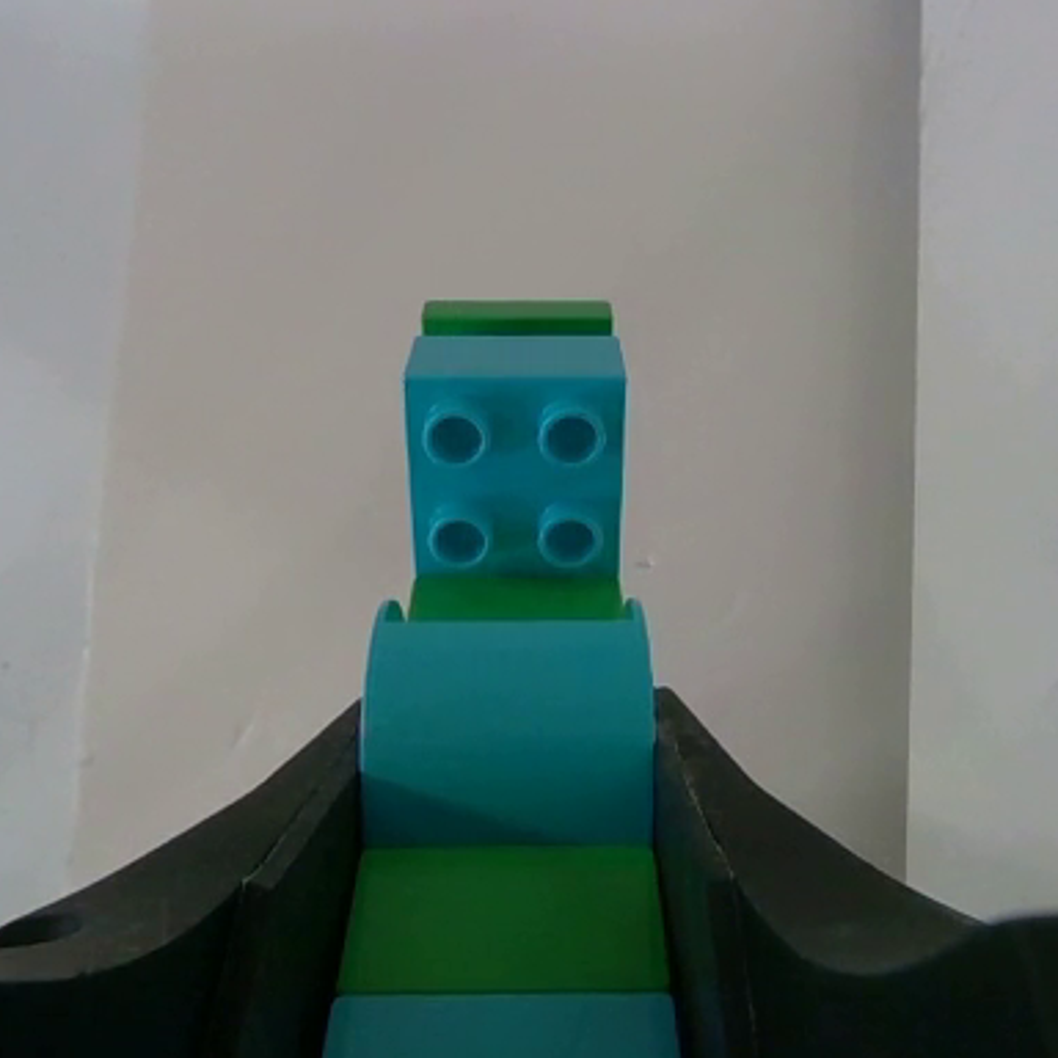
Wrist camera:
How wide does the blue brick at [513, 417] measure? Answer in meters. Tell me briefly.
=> 0.030 meters, roughly.
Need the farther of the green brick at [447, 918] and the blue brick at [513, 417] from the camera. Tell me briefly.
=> The blue brick, I'd say.
